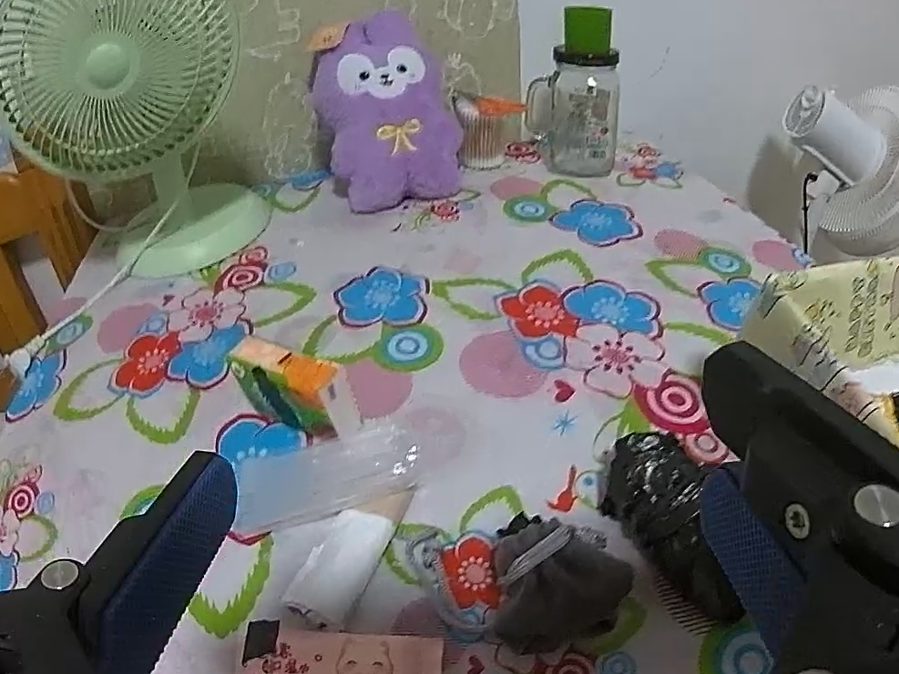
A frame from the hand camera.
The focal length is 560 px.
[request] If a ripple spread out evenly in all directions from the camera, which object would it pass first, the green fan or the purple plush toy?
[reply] the green fan
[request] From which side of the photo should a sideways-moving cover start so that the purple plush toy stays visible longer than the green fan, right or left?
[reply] left
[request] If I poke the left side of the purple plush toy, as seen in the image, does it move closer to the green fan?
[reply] no
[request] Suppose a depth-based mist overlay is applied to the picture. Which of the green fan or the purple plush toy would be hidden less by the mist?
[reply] the green fan
